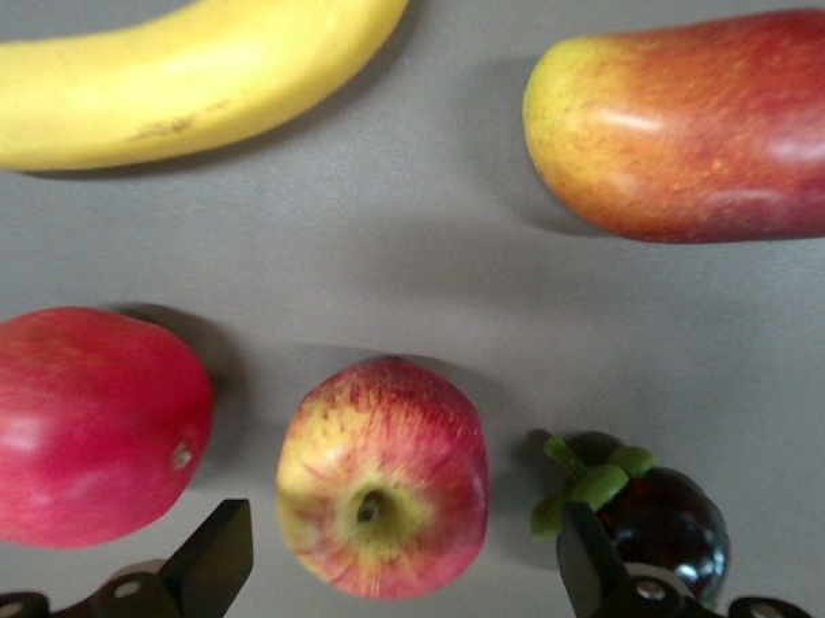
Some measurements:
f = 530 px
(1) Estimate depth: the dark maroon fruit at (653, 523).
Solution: 17.4 cm
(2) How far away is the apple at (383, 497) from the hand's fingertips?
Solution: 1.8 cm
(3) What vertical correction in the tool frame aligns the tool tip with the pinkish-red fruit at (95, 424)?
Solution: up by 3.8 cm
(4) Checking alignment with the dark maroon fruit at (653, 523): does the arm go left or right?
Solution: right
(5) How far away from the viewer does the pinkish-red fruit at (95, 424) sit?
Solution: 14.5 cm
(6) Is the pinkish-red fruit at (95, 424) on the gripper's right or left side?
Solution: left
